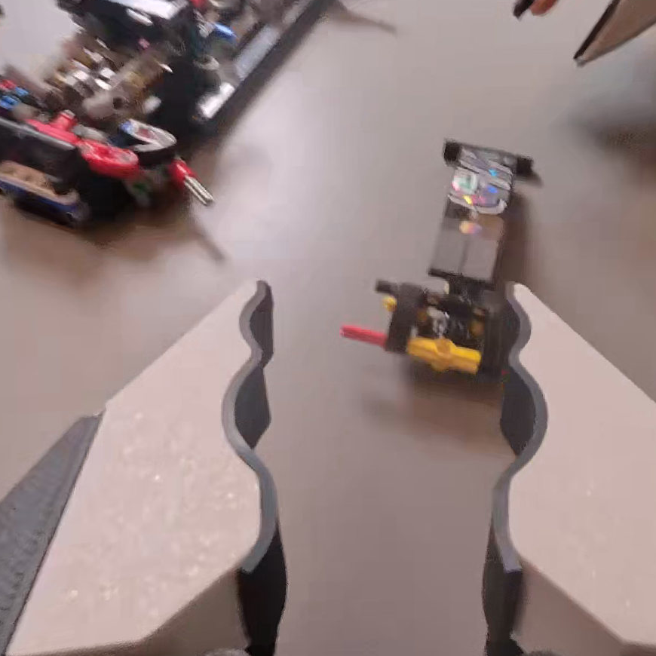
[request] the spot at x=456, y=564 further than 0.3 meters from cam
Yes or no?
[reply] no
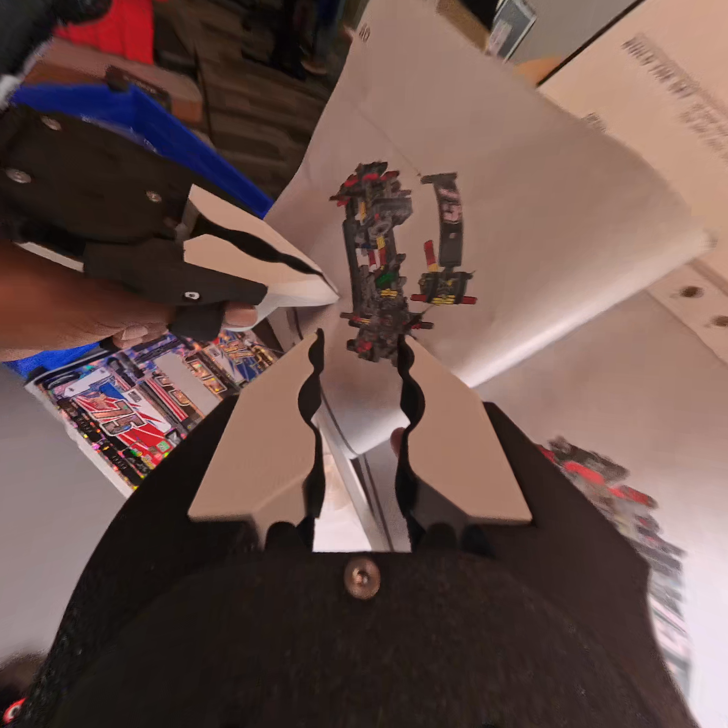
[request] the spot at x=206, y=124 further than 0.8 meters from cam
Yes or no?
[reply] no
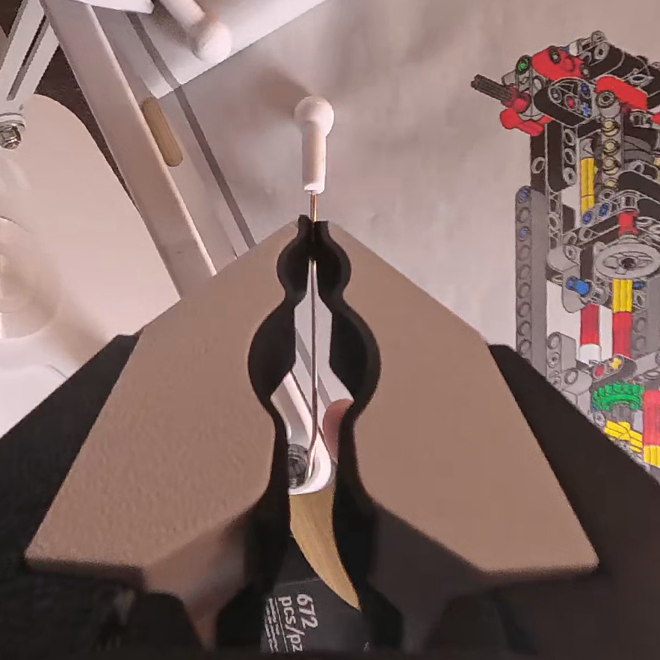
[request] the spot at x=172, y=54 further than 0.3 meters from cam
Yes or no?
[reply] no
